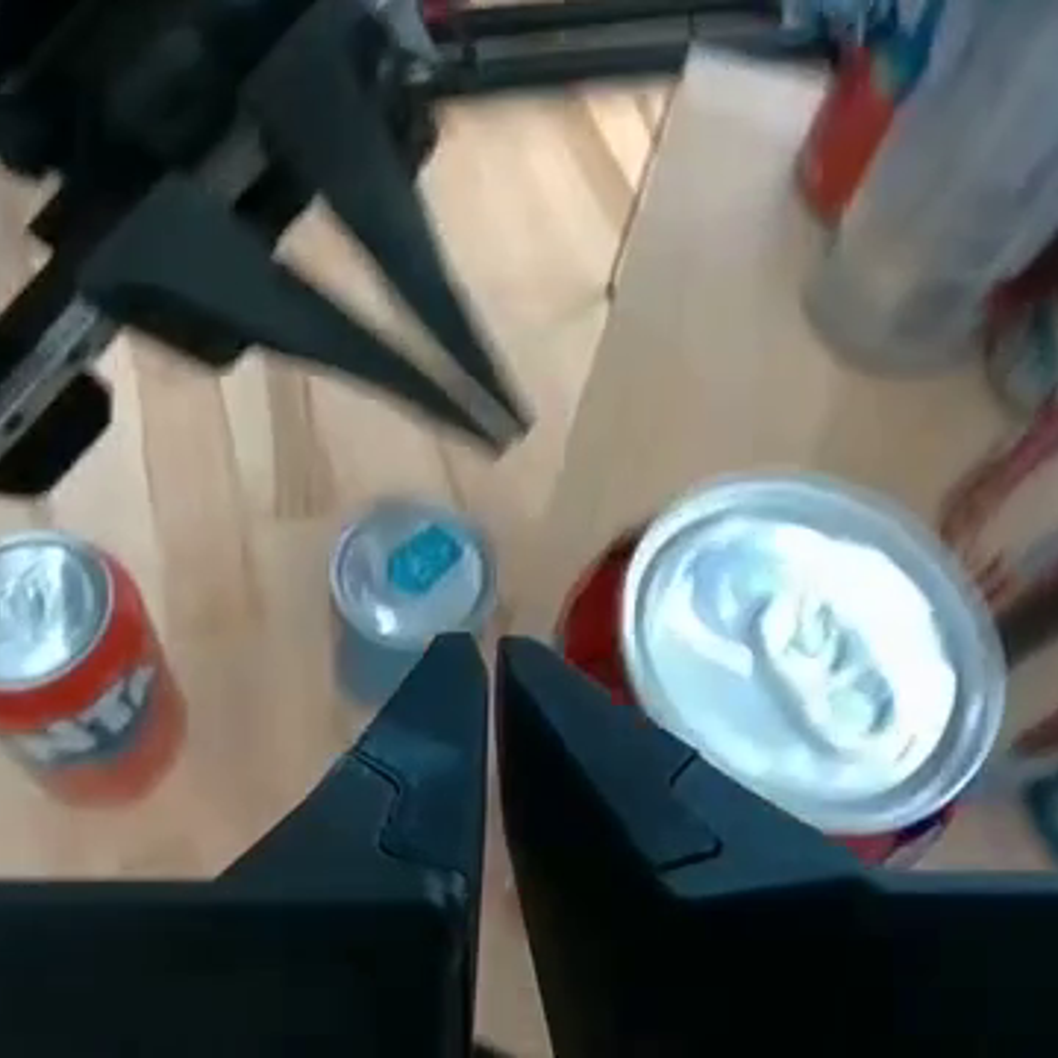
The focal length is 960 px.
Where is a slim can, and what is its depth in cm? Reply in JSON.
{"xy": [412, 556], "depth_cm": 29.4}
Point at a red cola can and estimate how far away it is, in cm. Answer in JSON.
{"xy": [771, 618], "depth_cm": 13.9}
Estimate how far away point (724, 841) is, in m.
0.062
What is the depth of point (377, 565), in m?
0.292
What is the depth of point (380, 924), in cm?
3.4
